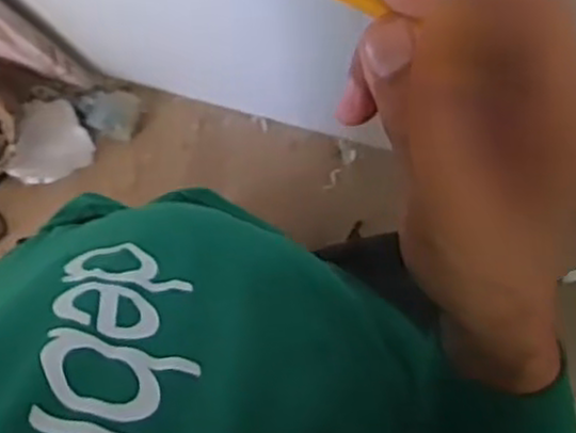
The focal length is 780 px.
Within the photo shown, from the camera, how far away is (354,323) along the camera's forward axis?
0.475 meters

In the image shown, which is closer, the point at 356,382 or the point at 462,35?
the point at 462,35

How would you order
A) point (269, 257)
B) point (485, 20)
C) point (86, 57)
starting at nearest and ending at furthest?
point (485, 20), point (269, 257), point (86, 57)

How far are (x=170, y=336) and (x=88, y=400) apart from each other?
7.2 cm

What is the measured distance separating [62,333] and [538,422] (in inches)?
8.71

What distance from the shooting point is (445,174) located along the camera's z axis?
0.845 ft

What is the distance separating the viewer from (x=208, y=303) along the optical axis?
0.377 metres

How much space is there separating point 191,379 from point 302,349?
0.287 ft

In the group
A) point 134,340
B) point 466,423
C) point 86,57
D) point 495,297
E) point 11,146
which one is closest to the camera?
point 495,297

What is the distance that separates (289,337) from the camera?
0.386 metres

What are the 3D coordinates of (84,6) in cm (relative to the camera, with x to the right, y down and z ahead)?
(-29.4, -30.2, 113.7)

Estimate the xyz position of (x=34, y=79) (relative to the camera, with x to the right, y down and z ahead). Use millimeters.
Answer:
(-488, -264, 1506)

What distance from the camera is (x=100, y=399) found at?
0.278 meters

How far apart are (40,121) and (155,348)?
1273mm

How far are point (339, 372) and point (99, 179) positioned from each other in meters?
1.177

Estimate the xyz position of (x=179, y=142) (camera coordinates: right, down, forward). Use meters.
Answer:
(-0.208, -0.142, 1.505)

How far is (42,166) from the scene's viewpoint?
1.490 meters

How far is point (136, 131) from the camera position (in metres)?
1.494

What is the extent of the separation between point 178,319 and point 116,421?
9.2cm

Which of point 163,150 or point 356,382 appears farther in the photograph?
point 163,150

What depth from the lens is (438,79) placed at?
9.94 inches

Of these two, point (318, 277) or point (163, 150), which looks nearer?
point (318, 277)

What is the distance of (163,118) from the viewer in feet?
4.883
